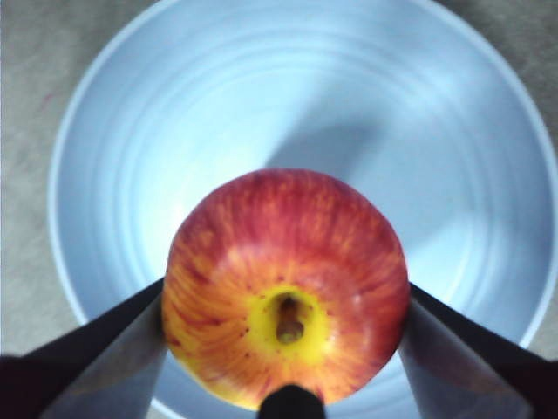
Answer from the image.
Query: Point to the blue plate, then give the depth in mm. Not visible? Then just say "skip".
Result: [384, 105], 166 mm
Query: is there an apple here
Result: Yep
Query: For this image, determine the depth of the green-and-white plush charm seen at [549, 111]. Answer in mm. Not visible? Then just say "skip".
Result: skip
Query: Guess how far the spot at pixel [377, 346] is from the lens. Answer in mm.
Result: 99 mm
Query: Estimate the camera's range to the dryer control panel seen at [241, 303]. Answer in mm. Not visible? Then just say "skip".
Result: skip
